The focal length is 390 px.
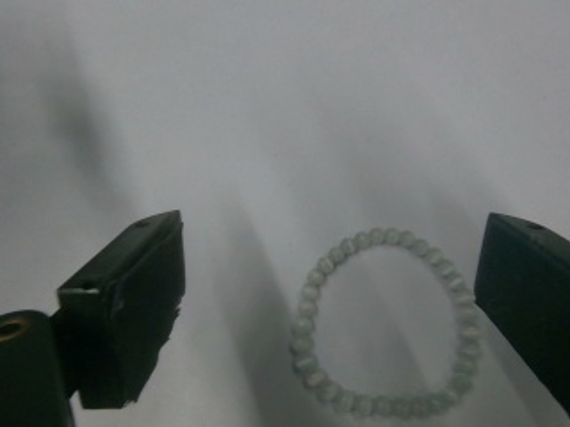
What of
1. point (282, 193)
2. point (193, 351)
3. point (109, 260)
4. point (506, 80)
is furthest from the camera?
point (506, 80)

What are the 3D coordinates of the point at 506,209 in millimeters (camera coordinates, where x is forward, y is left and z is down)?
(153, -89, -2)

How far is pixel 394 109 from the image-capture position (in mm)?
174

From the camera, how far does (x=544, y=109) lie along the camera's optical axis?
17.5cm

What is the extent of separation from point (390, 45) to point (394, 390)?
0.157m

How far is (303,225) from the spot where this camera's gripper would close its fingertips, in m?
0.038

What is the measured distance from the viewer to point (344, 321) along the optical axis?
0.135m

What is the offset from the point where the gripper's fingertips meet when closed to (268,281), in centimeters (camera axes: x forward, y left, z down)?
(2.8, 1.7, 1.8)

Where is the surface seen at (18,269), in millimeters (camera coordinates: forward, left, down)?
(142, 97, 21)

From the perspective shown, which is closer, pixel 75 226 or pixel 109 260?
pixel 109 260

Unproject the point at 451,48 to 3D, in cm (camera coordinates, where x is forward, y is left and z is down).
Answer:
(19.0, -8.3, -8.2)

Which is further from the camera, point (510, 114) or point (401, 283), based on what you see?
point (510, 114)

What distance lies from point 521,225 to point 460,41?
14.2 cm

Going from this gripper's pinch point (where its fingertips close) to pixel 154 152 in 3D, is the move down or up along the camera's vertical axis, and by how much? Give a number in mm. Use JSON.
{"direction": "up", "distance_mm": 32}

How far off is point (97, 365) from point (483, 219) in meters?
0.142

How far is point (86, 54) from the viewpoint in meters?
0.186

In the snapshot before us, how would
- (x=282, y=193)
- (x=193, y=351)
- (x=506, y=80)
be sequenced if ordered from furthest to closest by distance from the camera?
(x=506, y=80) → (x=282, y=193) → (x=193, y=351)

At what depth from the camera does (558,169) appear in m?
0.161

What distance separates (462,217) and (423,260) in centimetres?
2.5

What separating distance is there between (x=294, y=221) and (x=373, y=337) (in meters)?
0.051

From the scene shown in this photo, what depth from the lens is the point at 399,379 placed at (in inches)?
4.99

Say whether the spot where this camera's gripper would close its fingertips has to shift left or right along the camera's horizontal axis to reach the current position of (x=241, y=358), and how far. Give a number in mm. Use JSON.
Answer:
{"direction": "left", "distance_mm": 25}

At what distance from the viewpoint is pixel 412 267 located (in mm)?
143

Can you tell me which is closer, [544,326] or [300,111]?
[544,326]

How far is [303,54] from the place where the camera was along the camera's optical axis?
0.615ft

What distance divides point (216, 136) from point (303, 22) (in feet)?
0.266

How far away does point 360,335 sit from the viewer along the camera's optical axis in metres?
0.133
